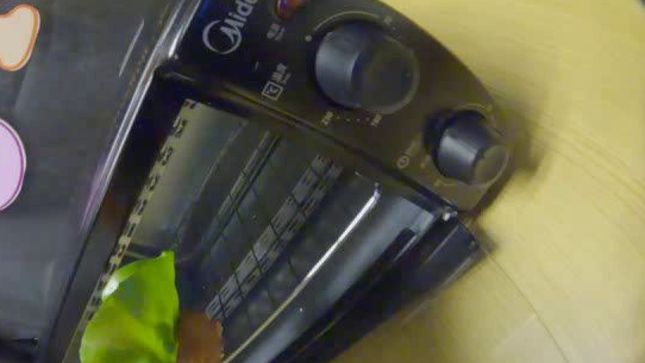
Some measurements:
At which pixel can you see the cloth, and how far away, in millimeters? The camera can't see the cloth from here.
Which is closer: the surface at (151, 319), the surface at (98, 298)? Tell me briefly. The surface at (151, 319) is nearer.
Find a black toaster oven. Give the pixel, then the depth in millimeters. (333, 125), 147 mm
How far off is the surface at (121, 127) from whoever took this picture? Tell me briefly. It's 124 mm away.
